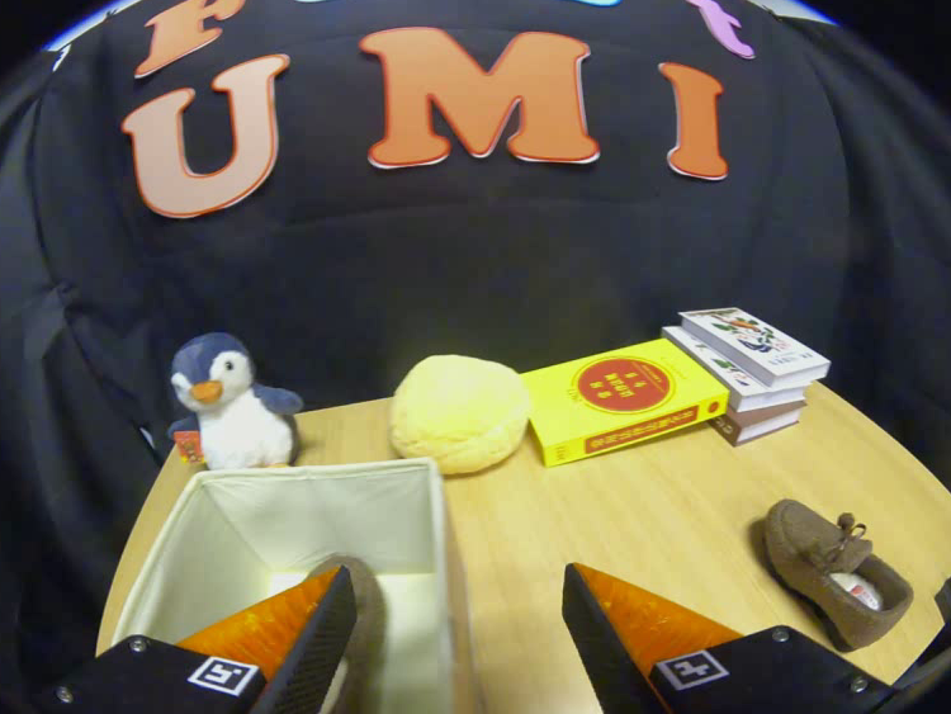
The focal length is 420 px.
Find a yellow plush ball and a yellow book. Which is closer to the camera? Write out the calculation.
Yellow plush ball: at (458, 412), depth ≈ 42.3 cm
Yellow book: at (623, 400), depth ≈ 49.6 cm
Compare the depths: 42.3 < 49.6
Answer: yellow plush ball
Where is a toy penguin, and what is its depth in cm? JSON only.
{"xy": [230, 405], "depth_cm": 41.8}
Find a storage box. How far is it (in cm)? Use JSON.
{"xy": [296, 529], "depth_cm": 30.9}
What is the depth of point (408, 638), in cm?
29.1
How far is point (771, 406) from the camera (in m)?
0.47
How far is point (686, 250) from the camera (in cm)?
65.1
